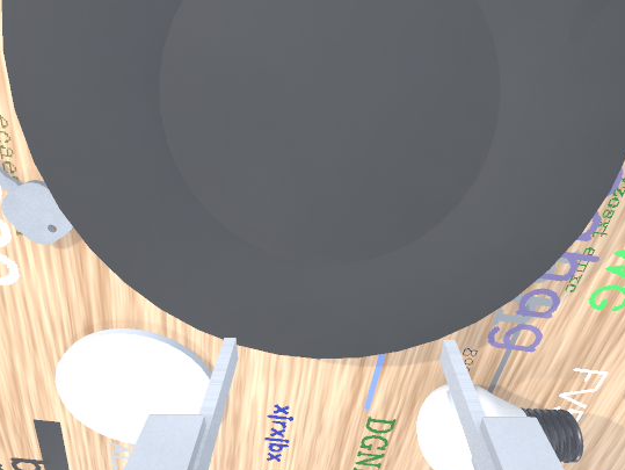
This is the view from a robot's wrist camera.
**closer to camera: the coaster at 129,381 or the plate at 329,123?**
the plate

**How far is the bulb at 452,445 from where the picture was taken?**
0.196 metres

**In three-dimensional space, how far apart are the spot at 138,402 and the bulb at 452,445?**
0.174 metres

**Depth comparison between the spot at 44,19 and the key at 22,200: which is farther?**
the key at 22,200

